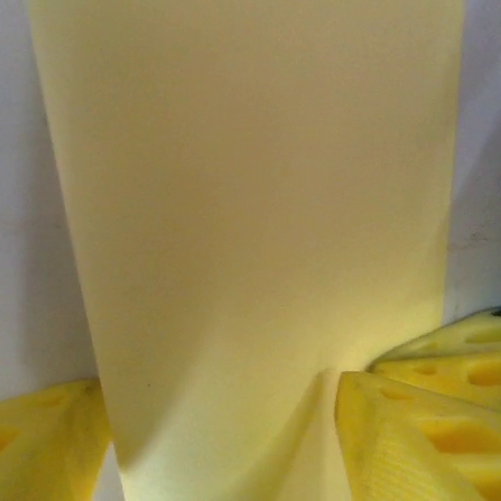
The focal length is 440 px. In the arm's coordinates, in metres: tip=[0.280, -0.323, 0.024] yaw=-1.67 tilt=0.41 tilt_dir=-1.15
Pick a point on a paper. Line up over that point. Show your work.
Paper: pixel (243, 187)
Where the gripper would land: (210, 386)
Gap right in the picture ≈ 0.008 m
Gap up in the picture ≈ 0.044 m
Picture right, in the arm's axes = (cos(yaw), sin(yaw)) = (cos(-1.67), sin(-1.67)) = (-0.099, -0.995)
Picture up, in the arm's axes = (-sin(yaw), cos(yaw)) = (0.995, -0.099)
Move = gap right · picture right + gap up · picture up = 0.008 · (-0.099, -0.995) + 0.044 · (0.995, -0.099) = (0.043, -0.012) m
New position = tip + move = (0.280, -0.323) + (0.043, -0.012) = (0.323, -0.335) m
Distance to move = √(0.043² + (-0.012)²) = 0.045 m
Lined up to begin with (within 0.02 m)? 0.045 ≥ 0.02, so no
